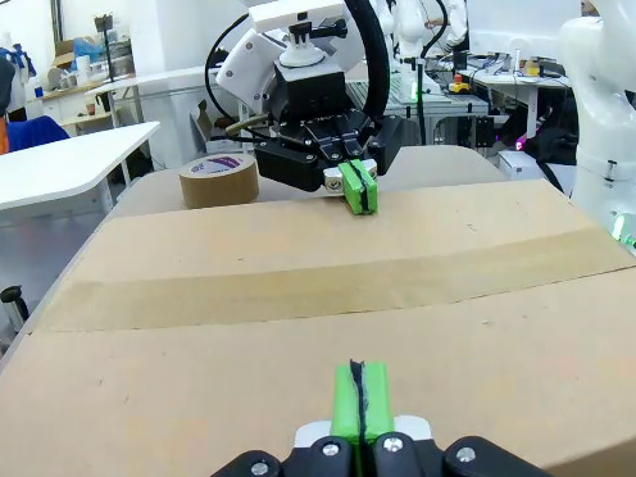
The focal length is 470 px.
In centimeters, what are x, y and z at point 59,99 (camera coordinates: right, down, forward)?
(-236.7, -129.5, 367.6)

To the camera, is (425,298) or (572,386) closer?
(572,386)

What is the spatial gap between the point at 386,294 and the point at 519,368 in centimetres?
8.2

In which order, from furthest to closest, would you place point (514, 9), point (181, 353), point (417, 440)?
point (514, 9)
point (181, 353)
point (417, 440)

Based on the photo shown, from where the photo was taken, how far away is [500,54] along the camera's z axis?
83.81 inches

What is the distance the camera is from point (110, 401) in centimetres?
16.2

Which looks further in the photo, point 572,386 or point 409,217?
point 409,217

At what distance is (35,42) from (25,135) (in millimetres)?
2209

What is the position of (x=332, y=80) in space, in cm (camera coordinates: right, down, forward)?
(1.2, -13.5, 38.0)

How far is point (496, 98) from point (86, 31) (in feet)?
13.865

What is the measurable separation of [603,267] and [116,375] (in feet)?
0.832

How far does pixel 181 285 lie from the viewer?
0.250 m

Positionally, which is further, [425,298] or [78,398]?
[425,298]

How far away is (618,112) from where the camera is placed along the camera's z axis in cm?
58.4

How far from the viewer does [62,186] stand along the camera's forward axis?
85.6 centimetres

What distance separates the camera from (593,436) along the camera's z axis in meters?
0.130

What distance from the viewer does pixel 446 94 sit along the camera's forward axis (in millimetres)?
2190

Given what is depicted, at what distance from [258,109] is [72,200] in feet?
2.275

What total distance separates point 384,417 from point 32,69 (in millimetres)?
5503

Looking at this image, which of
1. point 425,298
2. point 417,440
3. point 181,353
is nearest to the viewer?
point 417,440

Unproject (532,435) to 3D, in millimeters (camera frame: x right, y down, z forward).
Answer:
(72, 65, 133)

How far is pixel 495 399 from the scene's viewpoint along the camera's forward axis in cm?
15.1

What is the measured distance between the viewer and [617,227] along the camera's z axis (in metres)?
0.630
